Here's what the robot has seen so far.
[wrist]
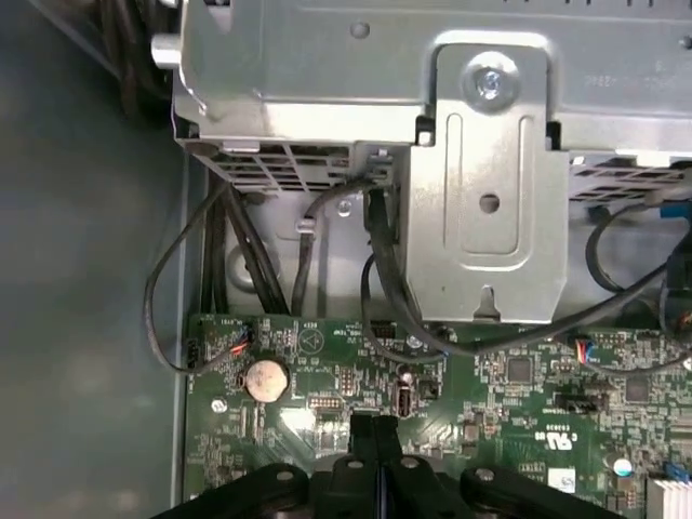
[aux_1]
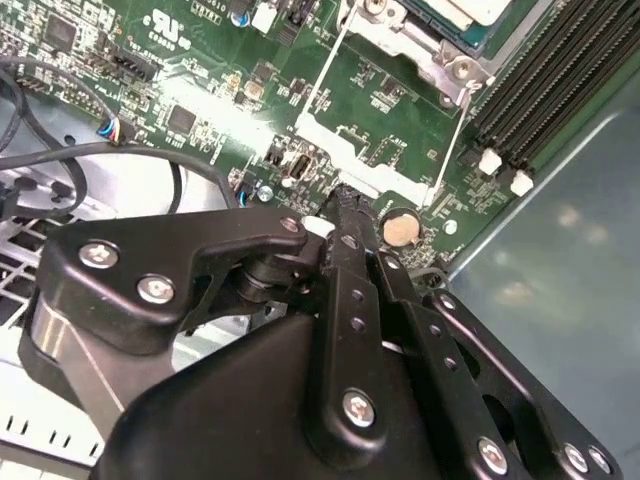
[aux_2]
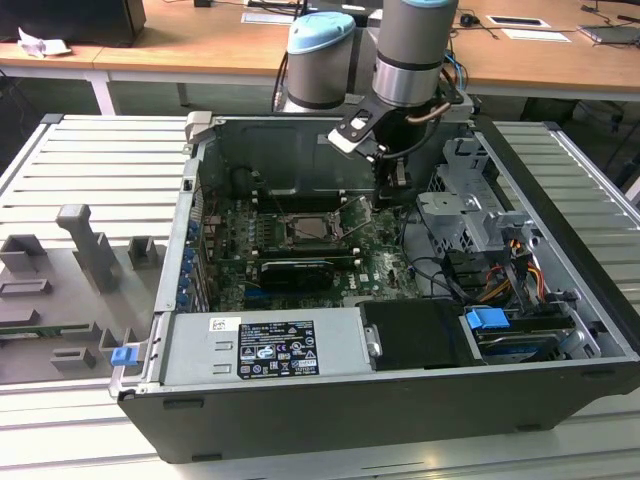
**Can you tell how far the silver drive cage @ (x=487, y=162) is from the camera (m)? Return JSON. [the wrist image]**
{"answer_m": 0.128}

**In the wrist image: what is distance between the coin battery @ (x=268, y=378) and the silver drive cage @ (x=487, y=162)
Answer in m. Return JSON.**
{"answer_m": 0.138}

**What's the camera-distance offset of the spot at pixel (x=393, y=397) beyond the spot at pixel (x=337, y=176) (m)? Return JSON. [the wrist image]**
{"answer_m": 0.029}

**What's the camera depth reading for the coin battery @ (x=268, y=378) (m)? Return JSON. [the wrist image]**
{"answer_m": 0.204}

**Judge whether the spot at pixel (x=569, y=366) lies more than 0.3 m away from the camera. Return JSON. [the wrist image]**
{"answer": false}

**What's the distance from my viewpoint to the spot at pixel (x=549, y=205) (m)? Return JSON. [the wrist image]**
{"answer_m": 0.128}

